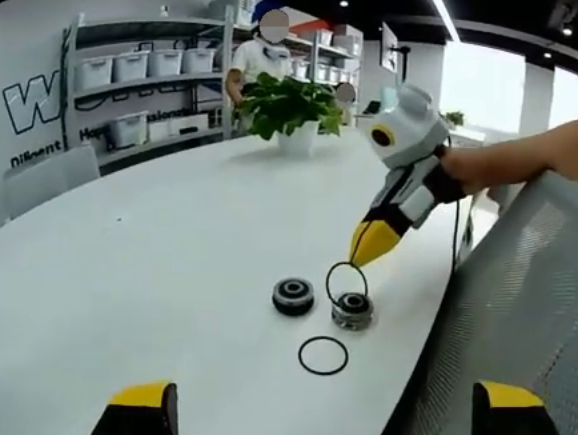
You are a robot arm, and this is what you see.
<question>Would you say point (321, 323) or point (160, 235) is farther from the camera?
A) point (160, 235) B) point (321, 323)</question>
<answer>A</answer>
<question>Checking: how far is point (205, 290) from point (321, 323)?
A) 5.6in B) 3.2in</question>
<answer>A</answer>
<question>Check whether the distance from the camera to point (232, 30) exceeds 50in.
A) No B) Yes</question>
<answer>B</answer>
<question>is point (157, 360) nearer to camera compared to point (205, 290)
A) Yes B) No</question>
<answer>A</answer>
<question>What's the distance to point (290, 264) from the camera position?
A) 31.0in B) 14.2in</question>
<answer>B</answer>
<question>Tell me how far into the scene point (235, 431) sits, measured from the camera.
A) 4.0in B) 6.3in</question>
<answer>B</answer>
